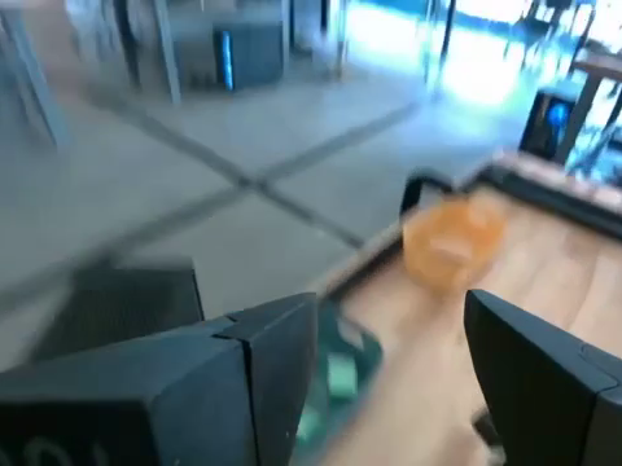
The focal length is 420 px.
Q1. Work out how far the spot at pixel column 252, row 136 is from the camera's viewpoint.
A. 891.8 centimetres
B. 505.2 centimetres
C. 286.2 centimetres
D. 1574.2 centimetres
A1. C

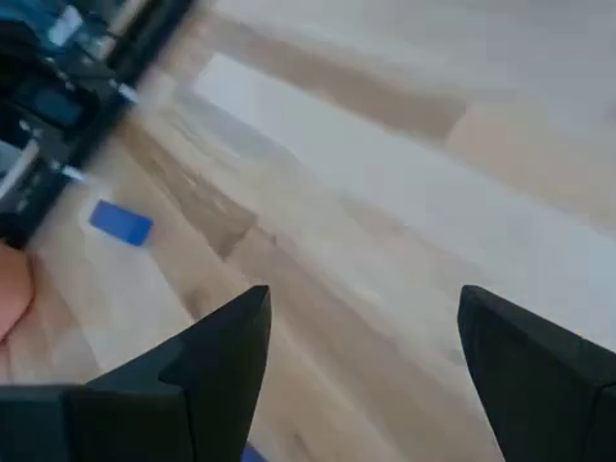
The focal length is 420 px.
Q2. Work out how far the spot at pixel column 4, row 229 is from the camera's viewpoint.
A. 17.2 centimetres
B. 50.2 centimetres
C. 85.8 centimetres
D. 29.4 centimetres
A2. B

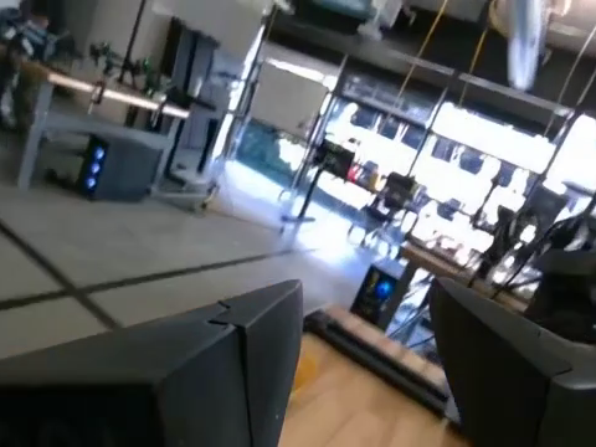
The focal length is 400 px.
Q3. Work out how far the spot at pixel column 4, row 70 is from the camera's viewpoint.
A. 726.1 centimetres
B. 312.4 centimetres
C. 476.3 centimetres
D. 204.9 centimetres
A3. B

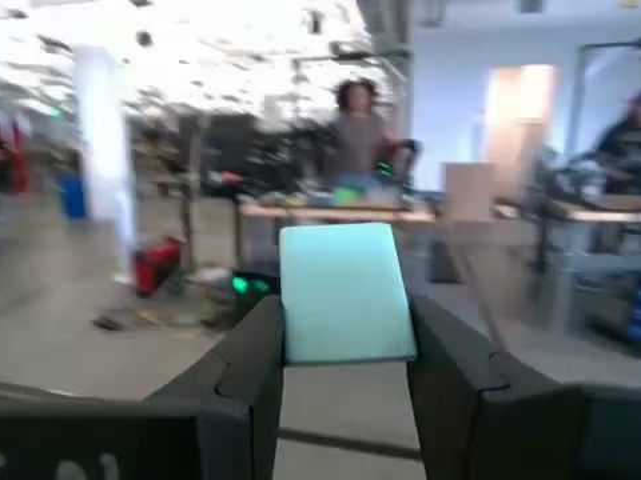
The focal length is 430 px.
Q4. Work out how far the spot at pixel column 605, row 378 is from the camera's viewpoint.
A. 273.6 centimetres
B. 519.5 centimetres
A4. A

